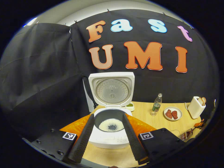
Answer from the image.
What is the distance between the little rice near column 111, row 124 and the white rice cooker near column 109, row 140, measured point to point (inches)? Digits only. 8.0
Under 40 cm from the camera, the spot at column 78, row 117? no
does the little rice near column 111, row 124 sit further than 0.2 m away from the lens yes
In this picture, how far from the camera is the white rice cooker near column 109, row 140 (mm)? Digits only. 228
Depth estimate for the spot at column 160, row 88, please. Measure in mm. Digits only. 617
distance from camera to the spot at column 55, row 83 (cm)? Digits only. 61.1
